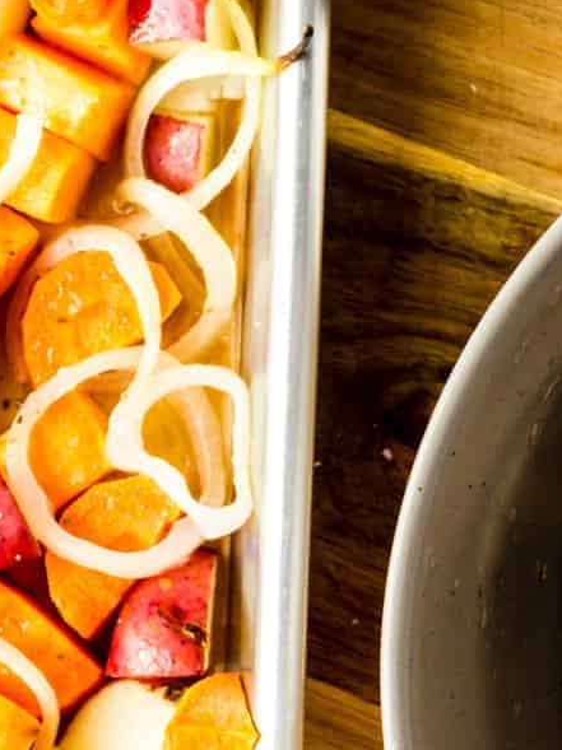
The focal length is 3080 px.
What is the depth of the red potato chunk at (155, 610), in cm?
54.6
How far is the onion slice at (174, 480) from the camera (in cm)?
54.8
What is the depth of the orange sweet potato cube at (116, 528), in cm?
55.3
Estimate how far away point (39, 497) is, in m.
0.55
